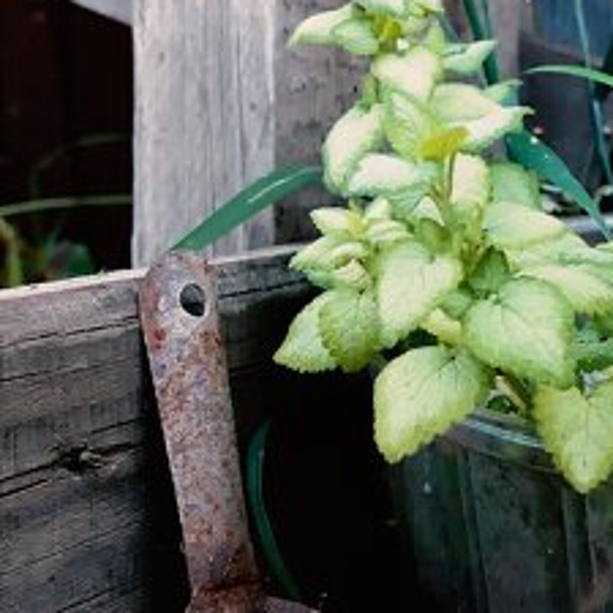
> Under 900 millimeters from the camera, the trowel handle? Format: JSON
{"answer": true}
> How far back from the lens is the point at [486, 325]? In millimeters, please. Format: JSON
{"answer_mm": 575}
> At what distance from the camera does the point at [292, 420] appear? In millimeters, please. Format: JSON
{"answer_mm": 755}
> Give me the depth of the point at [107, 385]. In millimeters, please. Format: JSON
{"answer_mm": 662}
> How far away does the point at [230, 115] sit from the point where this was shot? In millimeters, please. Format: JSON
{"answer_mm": 771}
